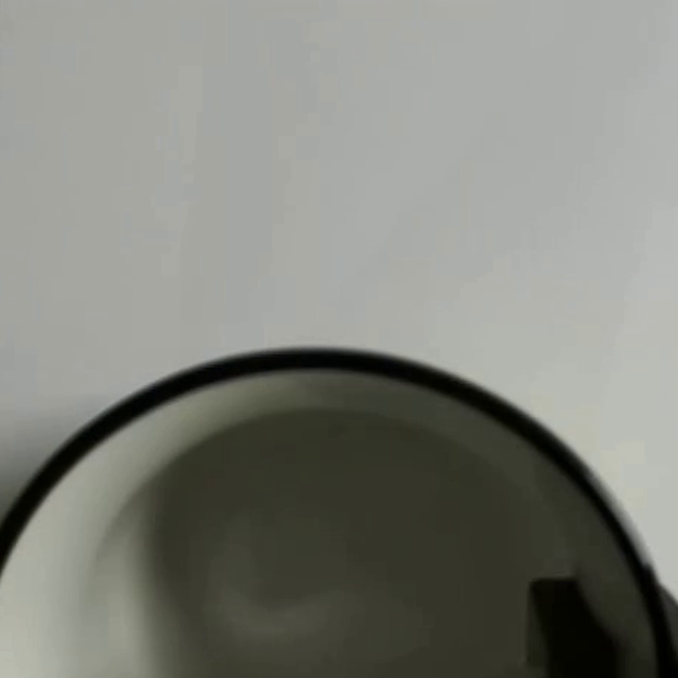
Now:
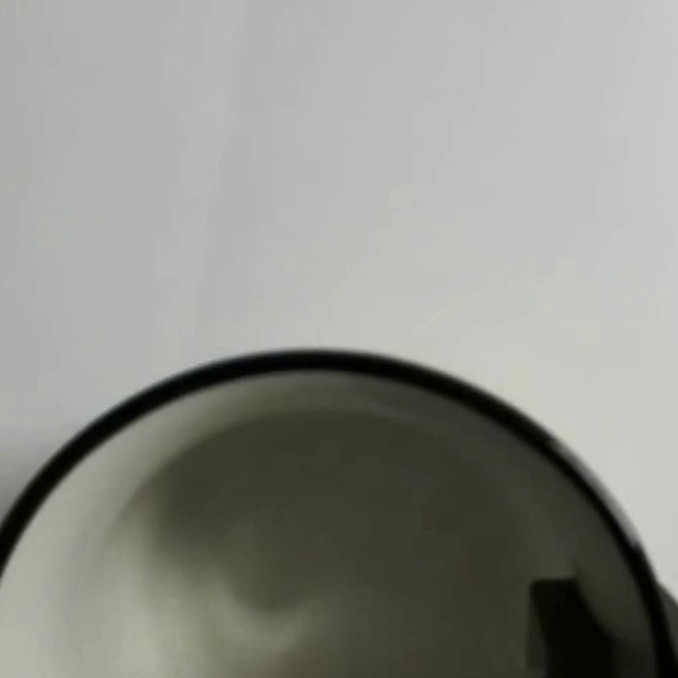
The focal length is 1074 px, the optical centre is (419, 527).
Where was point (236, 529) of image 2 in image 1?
moved
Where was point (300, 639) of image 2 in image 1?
moved
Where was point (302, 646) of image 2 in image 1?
moved
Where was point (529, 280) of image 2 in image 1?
out of view
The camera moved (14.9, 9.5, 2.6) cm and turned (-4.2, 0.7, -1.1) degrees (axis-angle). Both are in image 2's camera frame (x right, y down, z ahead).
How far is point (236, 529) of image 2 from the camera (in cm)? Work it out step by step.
In image 1: it moved, so can't triangulate
Estimated depth ≈ 20.6 cm
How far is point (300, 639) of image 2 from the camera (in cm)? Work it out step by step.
In image 1: it moved, so can't triangulate
Estimated depth ≈ 21.3 cm
